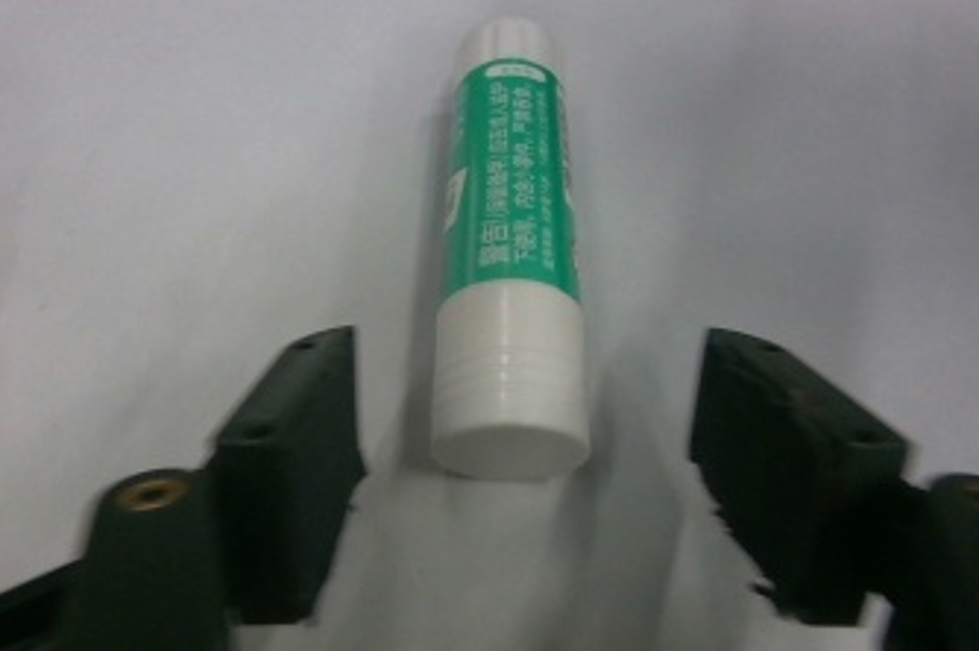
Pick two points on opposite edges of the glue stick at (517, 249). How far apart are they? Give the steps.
True size ≈ 2.2 cm
Edge pixels: (446, 249), (573, 249)
Size in the image = 573 - 446 = 127 px
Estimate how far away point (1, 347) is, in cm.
12.1
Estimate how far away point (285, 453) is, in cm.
6.6
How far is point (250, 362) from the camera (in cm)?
12.2
